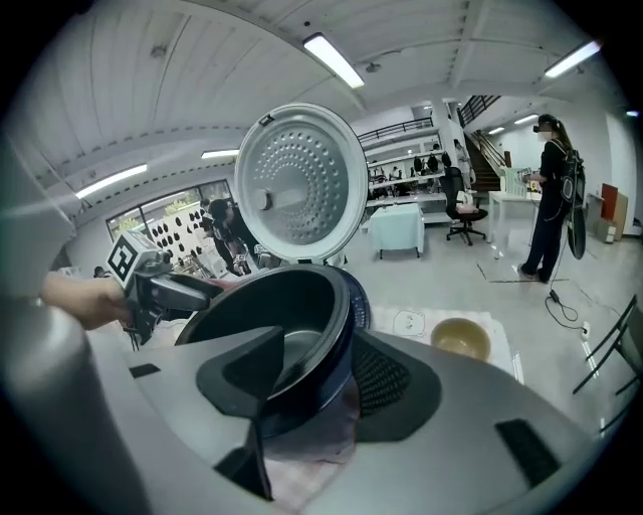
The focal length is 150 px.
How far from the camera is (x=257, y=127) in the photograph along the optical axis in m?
0.206

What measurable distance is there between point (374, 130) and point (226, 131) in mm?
3335

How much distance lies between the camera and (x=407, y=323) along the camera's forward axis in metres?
0.328

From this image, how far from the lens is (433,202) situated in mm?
2683

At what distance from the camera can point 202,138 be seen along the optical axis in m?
1.858

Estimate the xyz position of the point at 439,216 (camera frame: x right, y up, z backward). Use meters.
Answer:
(2.354, 0.760, -2.520)

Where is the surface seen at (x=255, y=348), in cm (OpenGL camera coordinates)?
(-3.2, -4.6, -6.5)

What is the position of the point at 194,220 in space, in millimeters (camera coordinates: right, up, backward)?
(-3348, 906, -3282)

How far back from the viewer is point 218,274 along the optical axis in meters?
3.477

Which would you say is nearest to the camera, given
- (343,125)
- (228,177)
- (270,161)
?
(343,125)

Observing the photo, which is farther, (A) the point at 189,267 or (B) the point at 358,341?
(A) the point at 189,267

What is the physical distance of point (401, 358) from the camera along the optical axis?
0.054 m

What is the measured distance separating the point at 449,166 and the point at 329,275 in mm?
3126

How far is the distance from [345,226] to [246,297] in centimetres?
21.8

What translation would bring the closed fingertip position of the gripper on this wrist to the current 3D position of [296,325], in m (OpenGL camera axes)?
(-0.042, -0.090, -0.185)

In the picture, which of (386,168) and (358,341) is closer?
(358,341)

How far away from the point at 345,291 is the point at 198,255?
451.1 centimetres

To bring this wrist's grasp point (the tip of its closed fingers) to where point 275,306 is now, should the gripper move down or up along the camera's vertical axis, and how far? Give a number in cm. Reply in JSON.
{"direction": "down", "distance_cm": 4.8}

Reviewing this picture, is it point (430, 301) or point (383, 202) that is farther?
point (383, 202)

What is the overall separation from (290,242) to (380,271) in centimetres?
181.4

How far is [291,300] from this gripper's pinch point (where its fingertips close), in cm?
18.3

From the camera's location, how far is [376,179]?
3055 millimetres

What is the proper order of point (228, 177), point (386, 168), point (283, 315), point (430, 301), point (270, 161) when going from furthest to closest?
point (228, 177) > point (386, 168) > point (430, 301) > point (283, 315) > point (270, 161)

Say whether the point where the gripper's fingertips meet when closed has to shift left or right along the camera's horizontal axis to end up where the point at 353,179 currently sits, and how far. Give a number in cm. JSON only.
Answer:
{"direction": "right", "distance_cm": 5.0}

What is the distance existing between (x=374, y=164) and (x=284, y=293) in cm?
336.0

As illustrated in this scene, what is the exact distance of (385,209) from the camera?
2.076 metres

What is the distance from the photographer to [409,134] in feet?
7.072
